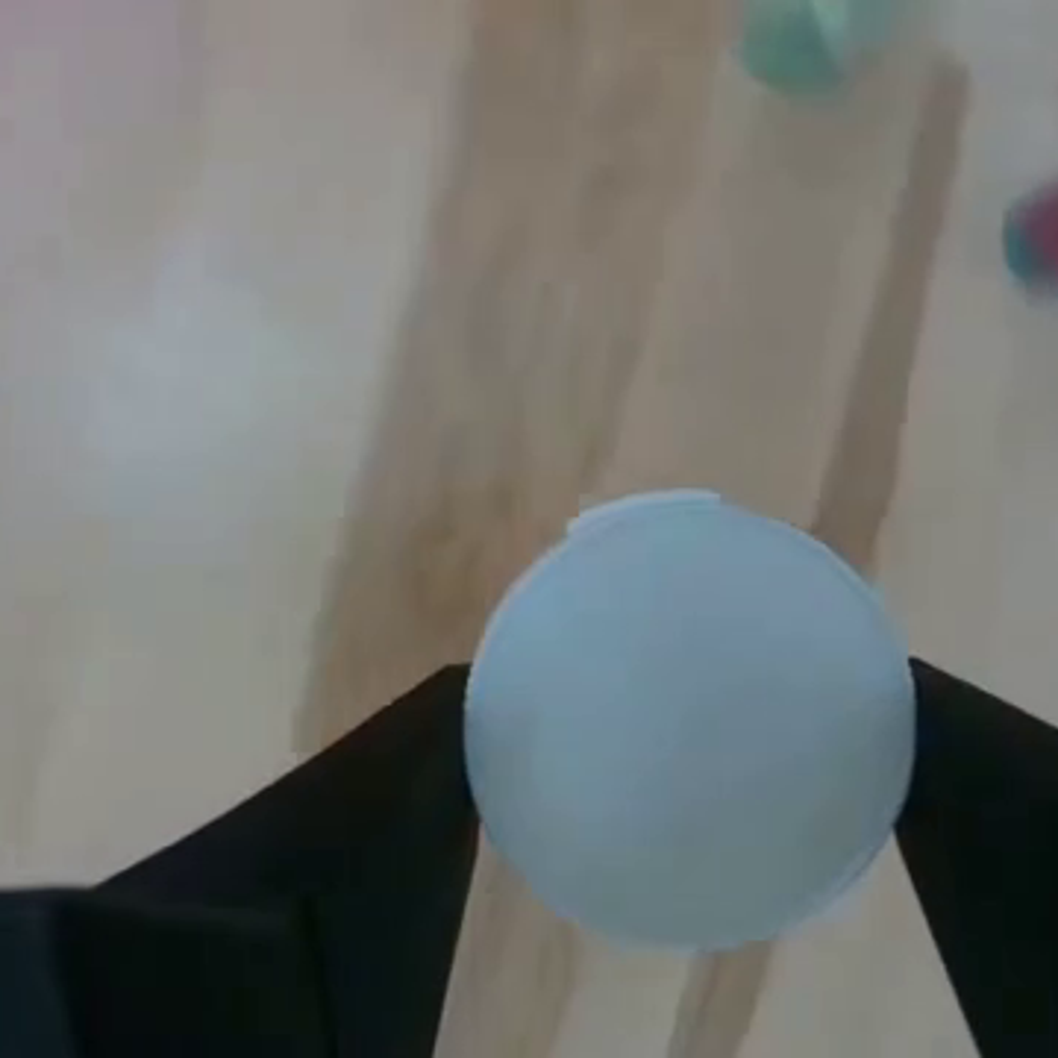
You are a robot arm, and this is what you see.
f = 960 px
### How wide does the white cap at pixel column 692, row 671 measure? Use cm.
Somewhere near 4 cm.

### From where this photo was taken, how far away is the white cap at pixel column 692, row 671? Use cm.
Roughly 9 cm.

